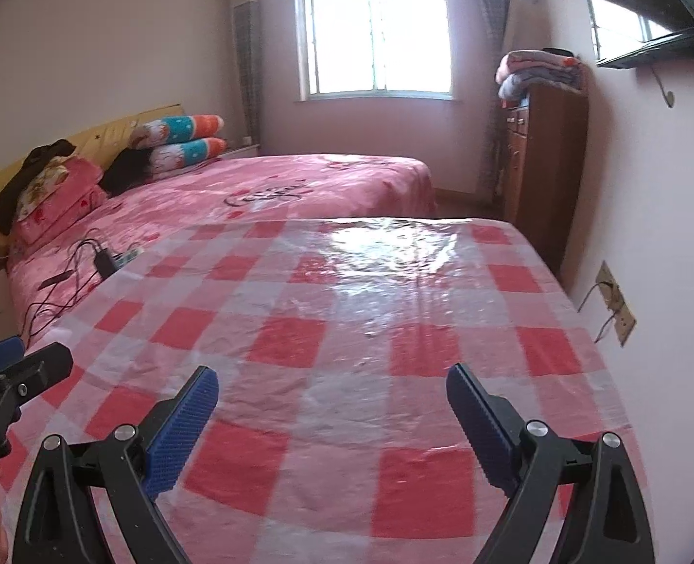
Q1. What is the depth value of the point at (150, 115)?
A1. 180.0 cm.

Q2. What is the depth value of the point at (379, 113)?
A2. 226.3 cm.

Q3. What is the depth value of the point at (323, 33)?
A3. 206.6 cm.

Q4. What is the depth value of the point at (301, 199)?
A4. 84.8 cm.

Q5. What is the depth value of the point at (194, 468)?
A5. 13.8 cm.

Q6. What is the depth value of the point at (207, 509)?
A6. 11.6 cm.

